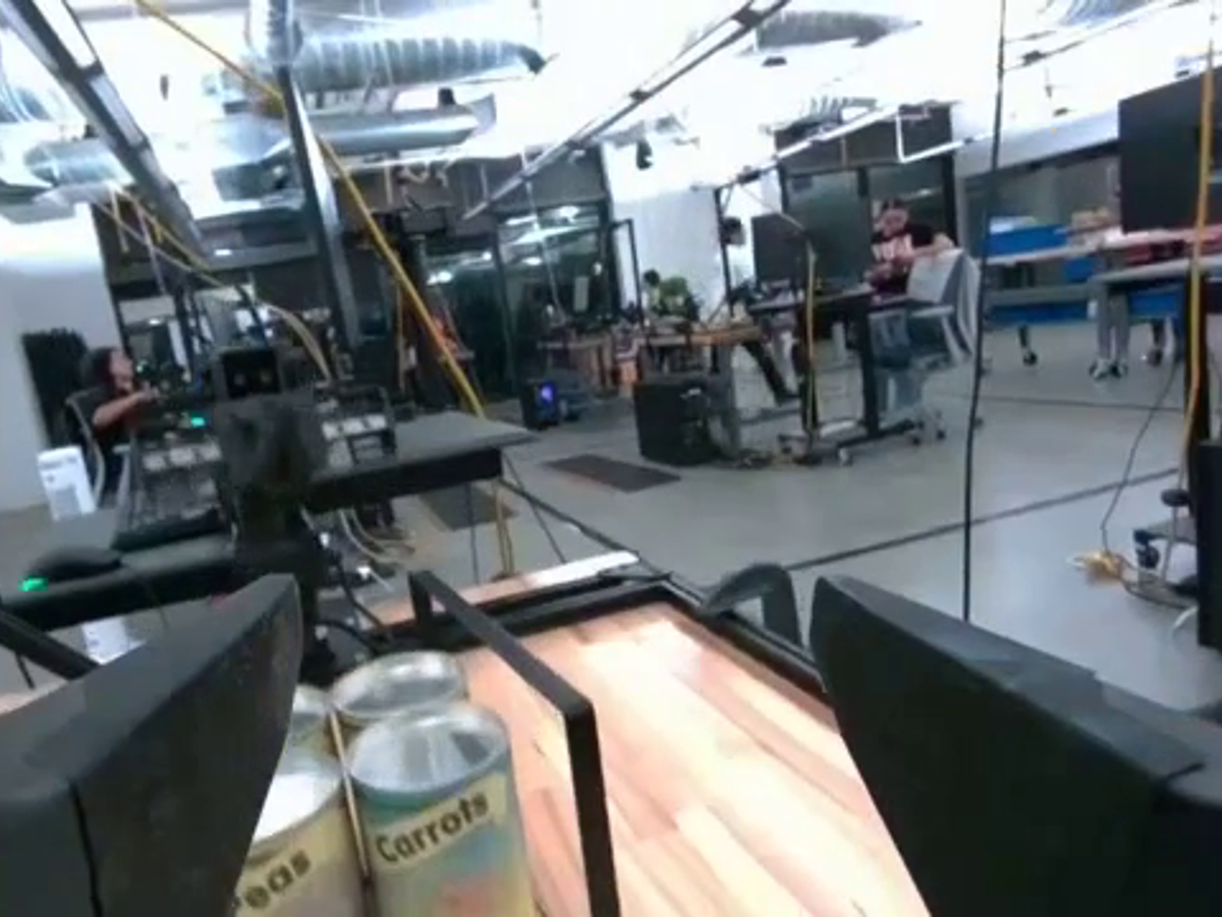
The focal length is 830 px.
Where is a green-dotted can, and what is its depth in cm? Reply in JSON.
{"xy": [408, 683], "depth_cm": 39.8}
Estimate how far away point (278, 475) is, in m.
0.570
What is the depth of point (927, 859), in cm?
8.5
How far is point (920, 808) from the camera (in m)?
0.085
